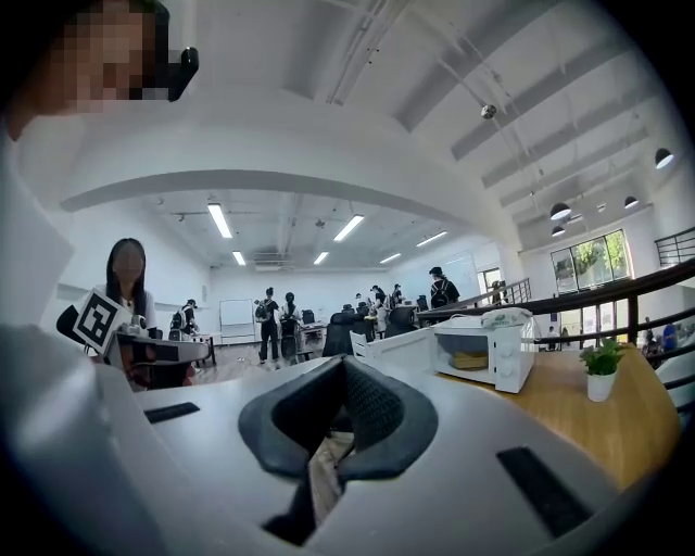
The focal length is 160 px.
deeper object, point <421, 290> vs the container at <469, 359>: point <421, 290>
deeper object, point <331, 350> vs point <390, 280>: point <390, 280>
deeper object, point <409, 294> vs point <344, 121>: point <409, 294>
